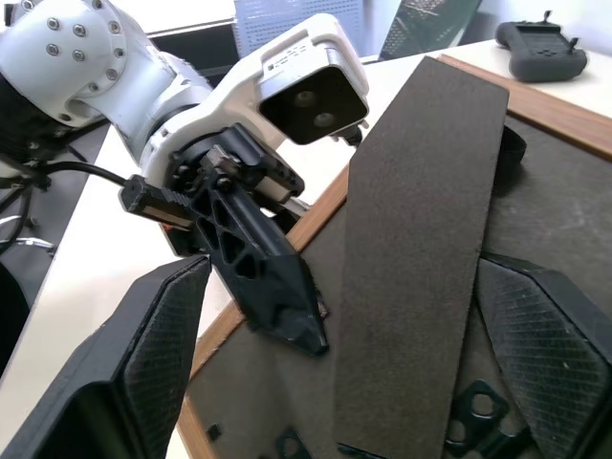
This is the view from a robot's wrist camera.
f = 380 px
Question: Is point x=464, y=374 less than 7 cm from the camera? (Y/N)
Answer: N

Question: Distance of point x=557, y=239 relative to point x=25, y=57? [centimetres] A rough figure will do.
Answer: They're about 21 cm apart.

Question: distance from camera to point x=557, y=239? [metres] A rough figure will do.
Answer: Point x=557, y=239 sits about 0.10 m away.

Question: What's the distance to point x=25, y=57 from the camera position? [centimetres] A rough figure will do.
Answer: 16 cm.

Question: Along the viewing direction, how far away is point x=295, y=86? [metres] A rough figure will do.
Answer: Close to 0.14 m.

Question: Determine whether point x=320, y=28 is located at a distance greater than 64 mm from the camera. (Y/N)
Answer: Y

